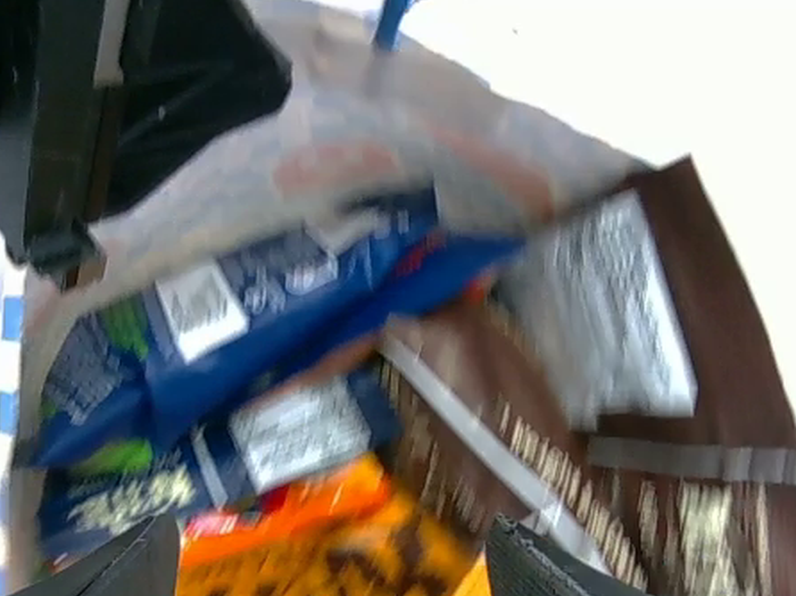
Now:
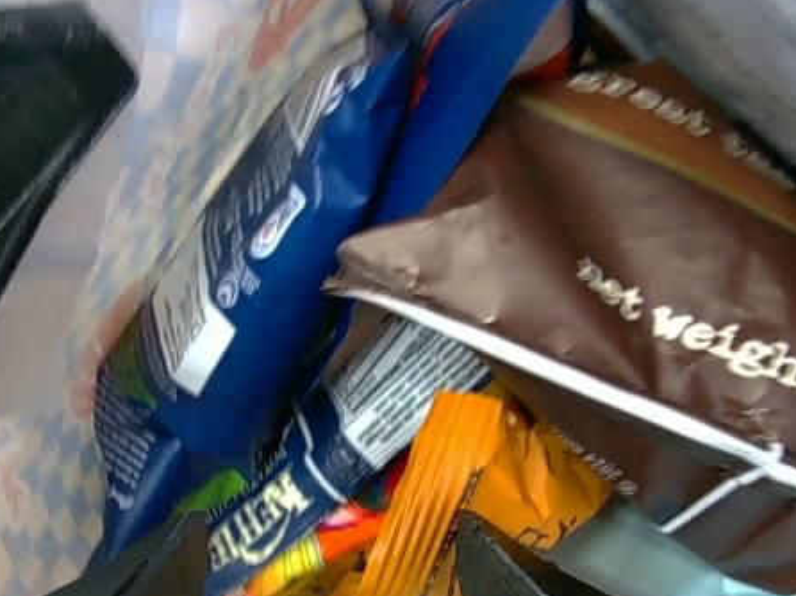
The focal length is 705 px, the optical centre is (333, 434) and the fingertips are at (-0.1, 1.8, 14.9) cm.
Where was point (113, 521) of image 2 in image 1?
[54, 430]
